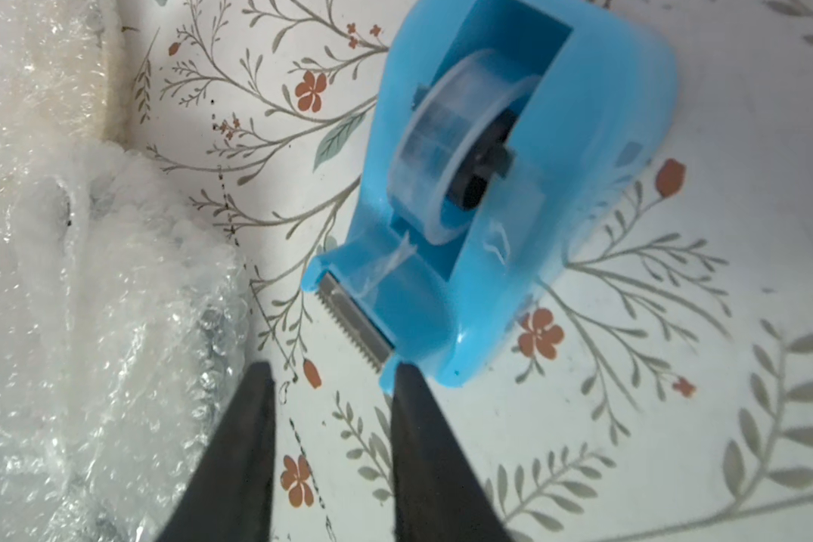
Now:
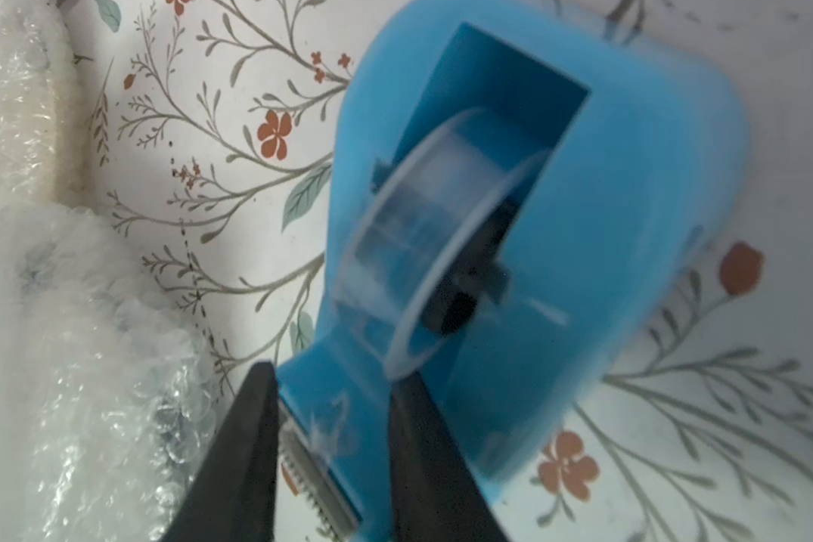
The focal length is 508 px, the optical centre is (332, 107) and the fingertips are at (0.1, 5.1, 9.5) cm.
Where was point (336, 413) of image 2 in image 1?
[375, 275]
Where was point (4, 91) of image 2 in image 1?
[64, 49]
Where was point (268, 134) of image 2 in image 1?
[304, 91]
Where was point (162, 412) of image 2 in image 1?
[209, 312]
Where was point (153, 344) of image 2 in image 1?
[204, 254]
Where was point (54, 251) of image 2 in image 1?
[113, 183]
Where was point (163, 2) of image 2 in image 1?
out of view
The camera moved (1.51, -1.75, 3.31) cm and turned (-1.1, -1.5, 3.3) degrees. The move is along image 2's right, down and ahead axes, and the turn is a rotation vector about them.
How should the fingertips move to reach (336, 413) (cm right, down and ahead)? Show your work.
Same point in image 1: (375, 275)
Lens distortion: small
Corrected for the turn = (375, 275) rotated by (1.1, 1.5, -3.3) degrees = (397, 262)
Shift in y = 262 - 413 = -151 px
Pixels from centre = 262 - 107 = 155 px
Depth = (focal length * move down - pixels from centre * move ahead) / shift = (508 * (-1.75) - 155 * 3.31) / (-151) = (-889 - 513.05) / (-151) = -1402.05 / (-151) = 9.3 cm
Right of the camera: about 0.1 cm
Down from the camera: about 5.2 cm
Offset = (right, down, depth) - fingertips = (0.1, 5.2, 9.3) - (0.1, 5.1, 9.5) = (0.0, 0.1, -0.2) cm
Between the fingers? yes
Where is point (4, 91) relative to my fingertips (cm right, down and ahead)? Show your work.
Same point in image 1: (64, 49)
Lens distortion: small
Corrected for the turn = (64, 49) rotated by (1.1, 1.5, -3.3) degrees = (77, 55)
Shift in x = 77 - 4 = 73 px
Pixels from centre = 77 - 332 = -255 px
Depth = (focal length * move right - pixels from centre * move ahead) / shift = (508 * 1.51 - (-255) * 3.31) / 73 = (767.08 - (-844.05)) / 73 = 1611.13 / 73 = 22.1 cm
Right of the camera = (x - centre x) * depth / focal length = (4 - 332) * 22.1 / 508 = -14.3 cm
Down from the camera = (y - centre y) * depth / focal length = (91 - 107) * 22.1 / 508 = -0.7 cm
Offset = (right, down, depth) - fingertips = (-14.3, -0.7, 22.1) - (0.1, 5.1, 9.5) = (-14.4, -5.8, 12.6) cm
Between the fingers? no
